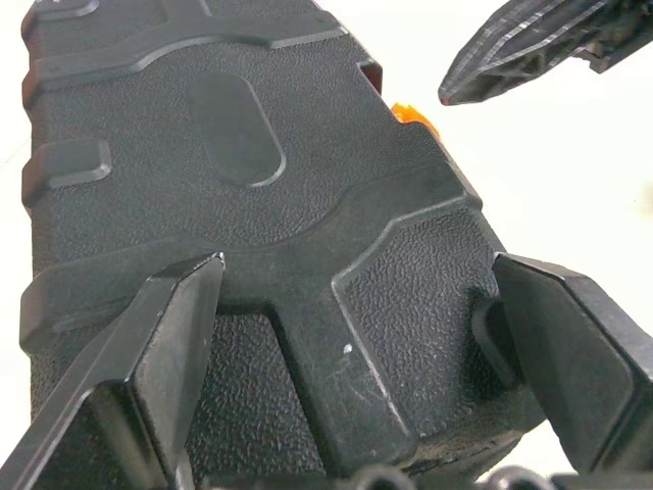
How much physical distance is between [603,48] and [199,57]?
6.03 inches

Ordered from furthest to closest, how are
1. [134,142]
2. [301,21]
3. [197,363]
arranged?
[301,21] > [134,142] > [197,363]

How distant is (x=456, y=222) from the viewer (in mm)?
119

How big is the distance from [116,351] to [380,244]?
0.071 metres

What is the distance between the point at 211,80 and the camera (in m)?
0.153

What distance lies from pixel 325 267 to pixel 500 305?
0.147ft

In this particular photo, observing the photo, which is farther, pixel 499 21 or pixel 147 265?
pixel 499 21

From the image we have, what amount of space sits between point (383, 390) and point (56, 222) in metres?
0.100

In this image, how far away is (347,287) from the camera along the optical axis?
104mm

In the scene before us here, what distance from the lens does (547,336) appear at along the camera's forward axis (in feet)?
0.256

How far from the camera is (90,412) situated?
5.5 cm

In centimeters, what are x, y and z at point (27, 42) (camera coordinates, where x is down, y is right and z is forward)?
(-9.0, -13.3, 17.6)

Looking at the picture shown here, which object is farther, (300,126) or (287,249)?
(300,126)

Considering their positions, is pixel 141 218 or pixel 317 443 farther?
pixel 141 218

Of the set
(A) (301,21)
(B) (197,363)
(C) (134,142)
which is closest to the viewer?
(B) (197,363)

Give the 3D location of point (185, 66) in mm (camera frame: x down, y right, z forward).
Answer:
(-70, -56, 157)

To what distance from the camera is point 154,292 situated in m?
0.073

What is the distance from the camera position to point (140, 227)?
0.113m

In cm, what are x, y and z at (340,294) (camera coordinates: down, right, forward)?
(1.2, 0.3, 10.3)

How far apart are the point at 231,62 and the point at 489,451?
16.0cm

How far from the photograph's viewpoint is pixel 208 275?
91 mm

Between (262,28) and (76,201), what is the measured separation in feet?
0.358

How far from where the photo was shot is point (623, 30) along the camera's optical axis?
0.139 m
